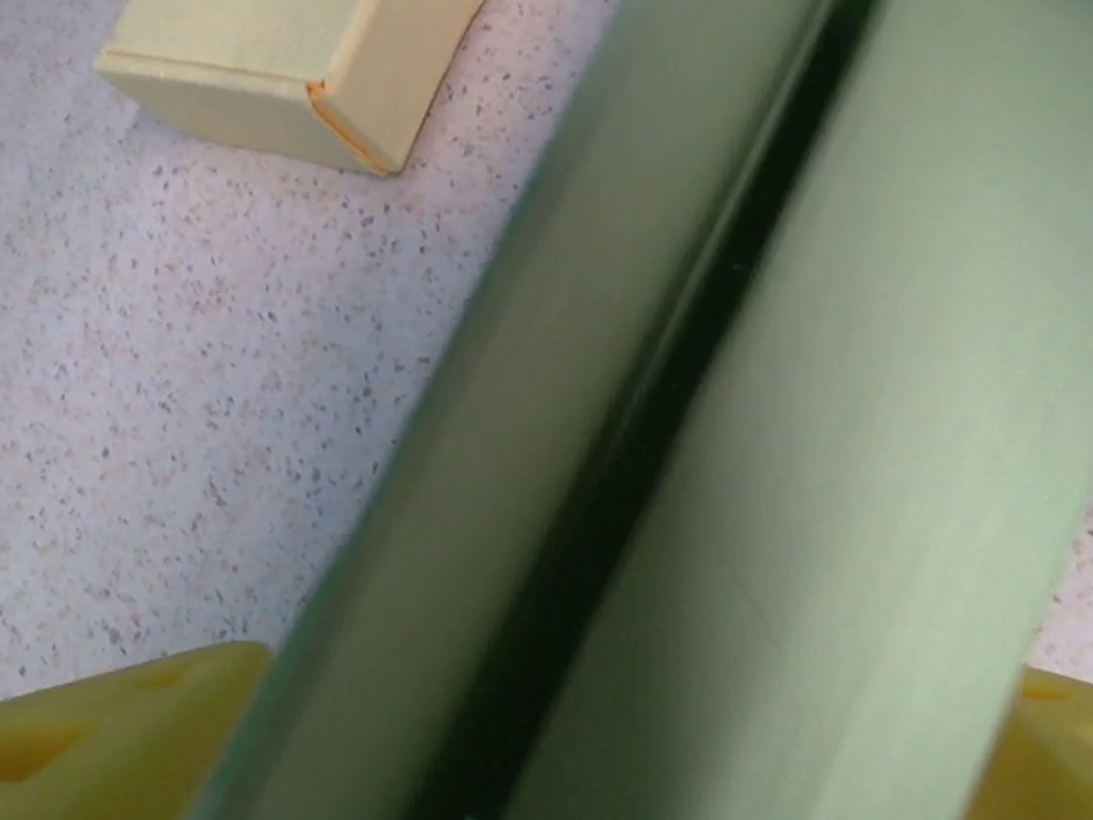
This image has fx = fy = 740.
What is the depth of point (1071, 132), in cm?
6.3
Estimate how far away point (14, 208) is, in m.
0.306
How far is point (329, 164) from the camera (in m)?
0.251
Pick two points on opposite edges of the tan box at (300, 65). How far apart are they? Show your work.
Actual span: about 11.7 cm
Opposite edges: (95, 65), (447, 65)
Apparent span = 447 - 95 = 352 px
